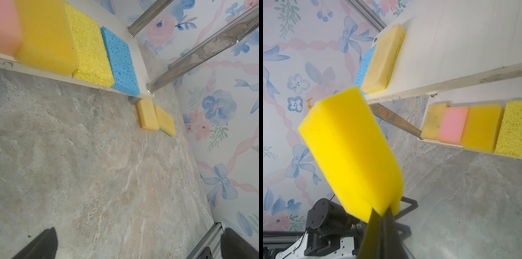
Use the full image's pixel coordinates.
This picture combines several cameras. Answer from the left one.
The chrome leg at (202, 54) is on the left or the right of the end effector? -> right
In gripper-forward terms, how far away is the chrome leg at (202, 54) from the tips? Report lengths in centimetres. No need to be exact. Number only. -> 34
